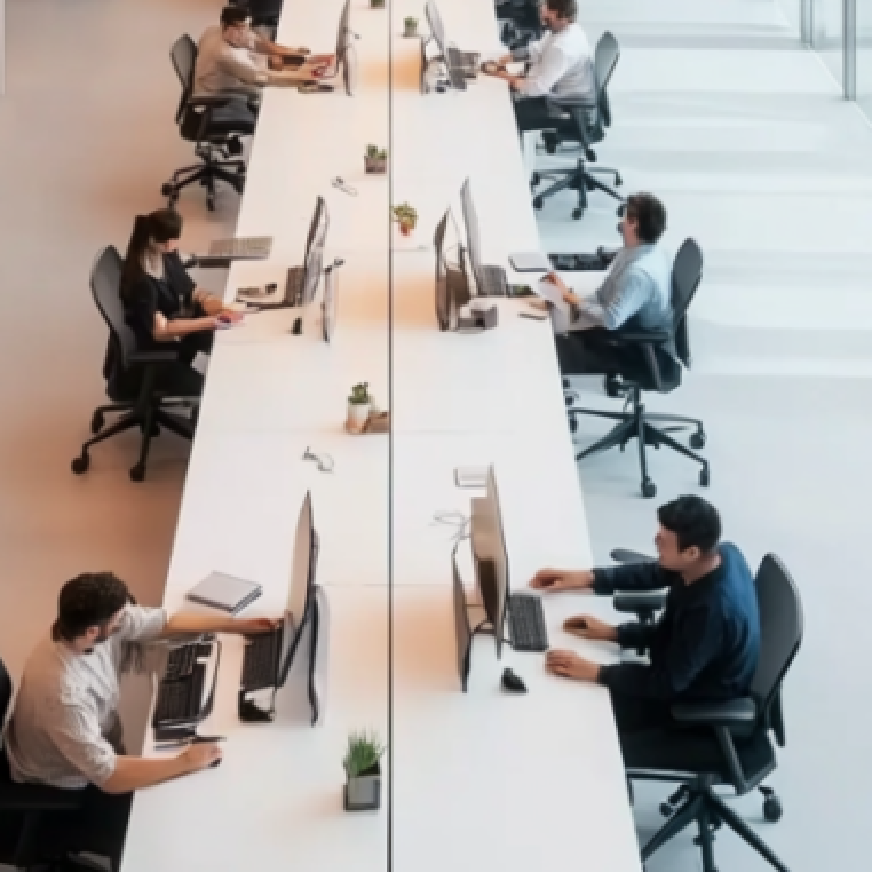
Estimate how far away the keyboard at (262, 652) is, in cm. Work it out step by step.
Edges: (278, 624), (275, 688)
Physical span ≈ 15.5 cm
Span in pixels = √((278 − 275)² + (688 − 624)²) = 64 px
Focal length ≈ 2320 px
Distance from the camera = focal length × physical span / span in pixels = 2320 × 15.5 / 64 = 561.9 cm
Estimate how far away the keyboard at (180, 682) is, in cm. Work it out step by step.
Edges: (196, 637), (176, 742)
Physical span ≈ 25.3 cm
Span in pixels = √((196 − 176)² + (742 − 637)²) = 107 px
Distance from the camera = focal length × physical span / span in pixels = 2320 × 25.3 / 107 = 548.6 cm
